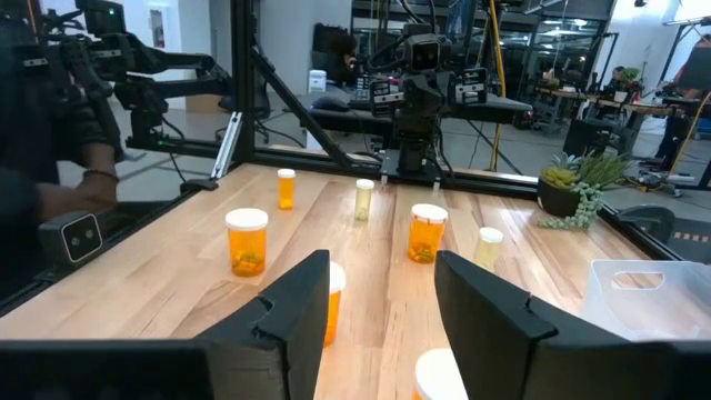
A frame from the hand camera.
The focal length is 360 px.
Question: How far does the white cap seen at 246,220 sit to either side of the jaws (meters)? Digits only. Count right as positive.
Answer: -0.125

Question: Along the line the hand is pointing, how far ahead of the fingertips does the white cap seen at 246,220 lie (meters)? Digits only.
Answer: 0.254

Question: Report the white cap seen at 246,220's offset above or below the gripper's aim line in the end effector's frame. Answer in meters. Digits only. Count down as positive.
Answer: 0.096

